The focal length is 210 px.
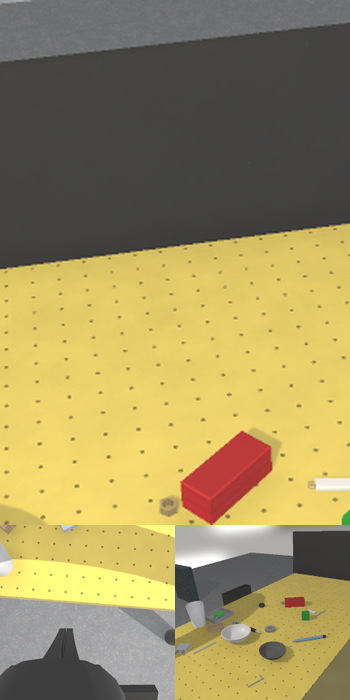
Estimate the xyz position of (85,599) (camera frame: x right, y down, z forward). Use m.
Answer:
(-0.005, -0.028, 0.434)

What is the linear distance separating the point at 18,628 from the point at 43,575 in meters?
0.861

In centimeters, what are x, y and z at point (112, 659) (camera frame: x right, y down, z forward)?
(14.5, 26.7, 119.5)

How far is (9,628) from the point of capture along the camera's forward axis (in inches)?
48.18

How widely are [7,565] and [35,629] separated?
0.848m

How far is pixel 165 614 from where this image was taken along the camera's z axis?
1218 mm

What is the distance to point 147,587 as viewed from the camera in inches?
17.10

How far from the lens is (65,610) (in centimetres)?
123.0

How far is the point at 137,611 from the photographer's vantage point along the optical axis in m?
1.223

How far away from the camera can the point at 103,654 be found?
1.199m

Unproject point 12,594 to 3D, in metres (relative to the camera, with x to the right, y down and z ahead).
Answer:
(-0.158, -0.037, 0.437)

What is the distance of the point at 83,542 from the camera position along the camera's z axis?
1.468 ft

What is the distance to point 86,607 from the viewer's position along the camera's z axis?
1230 mm

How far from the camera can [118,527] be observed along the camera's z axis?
0.450 metres
